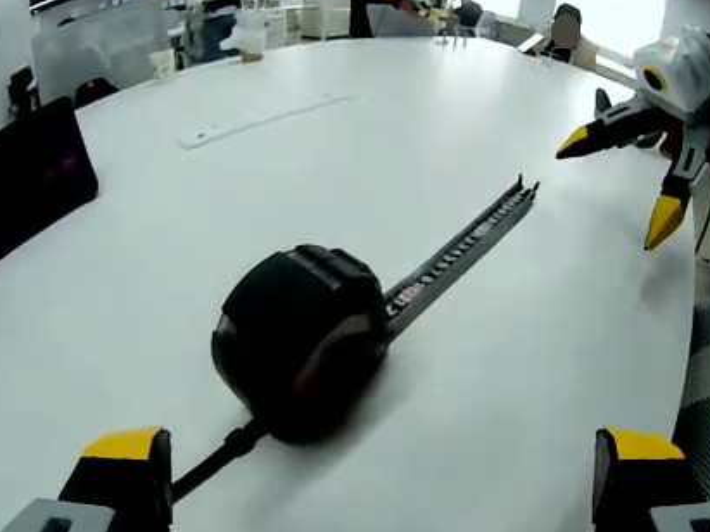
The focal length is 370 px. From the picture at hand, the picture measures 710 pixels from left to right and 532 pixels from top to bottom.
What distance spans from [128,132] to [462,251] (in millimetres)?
580

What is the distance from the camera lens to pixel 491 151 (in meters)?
0.46

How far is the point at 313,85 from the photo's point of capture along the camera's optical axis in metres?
0.67

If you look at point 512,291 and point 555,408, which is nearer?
point 555,408

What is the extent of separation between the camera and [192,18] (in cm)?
225.1

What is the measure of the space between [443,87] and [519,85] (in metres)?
0.29

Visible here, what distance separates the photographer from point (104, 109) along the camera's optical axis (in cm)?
65.5

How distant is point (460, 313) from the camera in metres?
0.25

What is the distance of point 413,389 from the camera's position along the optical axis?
0.20 m

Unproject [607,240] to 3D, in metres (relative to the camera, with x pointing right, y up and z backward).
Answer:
(0.260, 0.027, -0.315)

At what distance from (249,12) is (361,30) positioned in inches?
32.15

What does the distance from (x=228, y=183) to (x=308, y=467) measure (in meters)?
0.30

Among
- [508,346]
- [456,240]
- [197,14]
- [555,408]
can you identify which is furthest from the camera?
[197,14]

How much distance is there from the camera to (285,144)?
444mm

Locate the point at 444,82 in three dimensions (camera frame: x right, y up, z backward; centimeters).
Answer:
(19.7, 42.3, -74.6)

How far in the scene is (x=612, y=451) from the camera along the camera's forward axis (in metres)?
0.07

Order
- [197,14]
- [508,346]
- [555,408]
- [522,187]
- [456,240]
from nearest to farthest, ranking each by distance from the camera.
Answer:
[555,408] < [508,346] < [456,240] < [522,187] < [197,14]

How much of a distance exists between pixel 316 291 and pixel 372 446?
95 mm

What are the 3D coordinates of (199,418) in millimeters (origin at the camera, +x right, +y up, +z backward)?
(-91, -87, -184)

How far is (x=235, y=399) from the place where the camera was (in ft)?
0.64

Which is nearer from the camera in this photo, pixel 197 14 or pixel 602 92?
pixel 602 92

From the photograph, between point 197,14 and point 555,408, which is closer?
point 555,408

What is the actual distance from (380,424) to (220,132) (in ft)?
1.51
